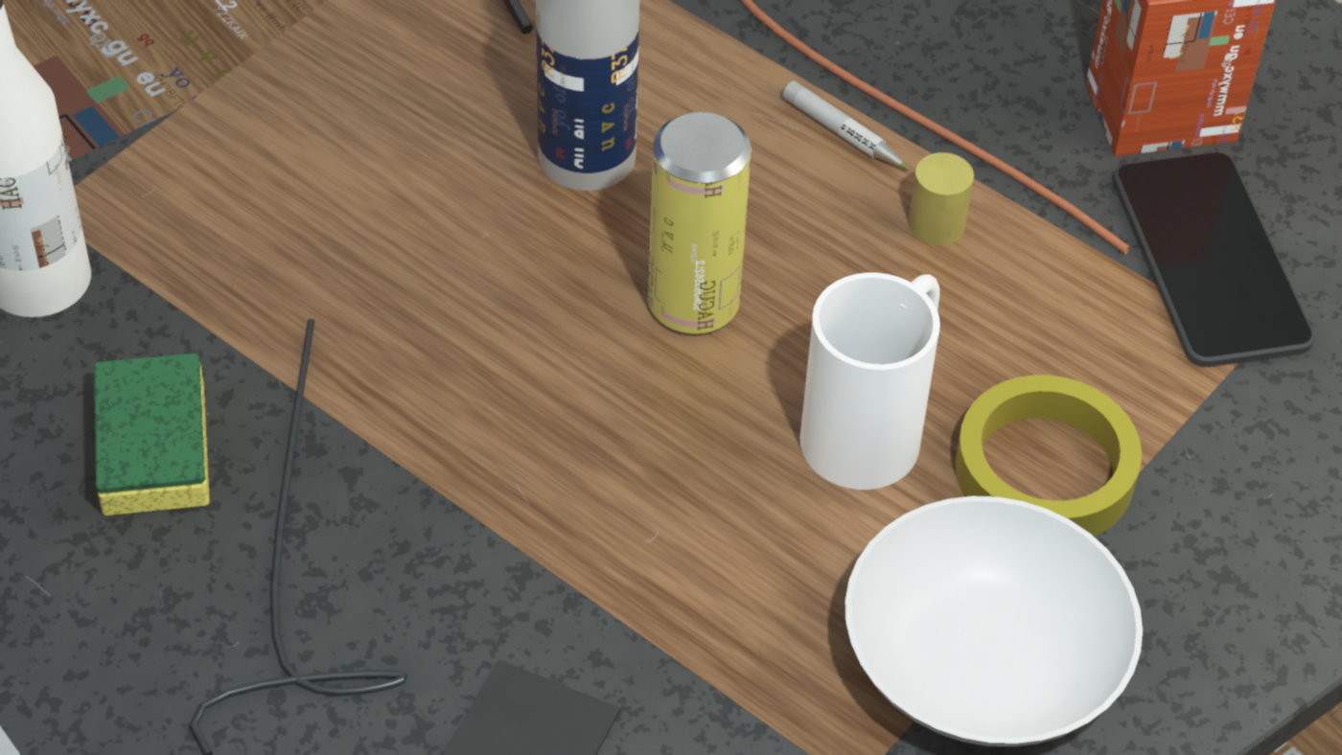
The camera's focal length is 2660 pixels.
Between point (1119, 147) and the mug at pixel (865, 400), the more distant from the lens is point (1119, 147).
Along the camera's viewing axis, the phone at pixel (1213, 260) is 5.1 feet out.
The distance from the camera to the bowl at pixel (993, 621) is 4.6 feet.
Going straight from the bowl at pixel (993, 621) to the phone at pixel (1213, 260) covers 1.0 feet.
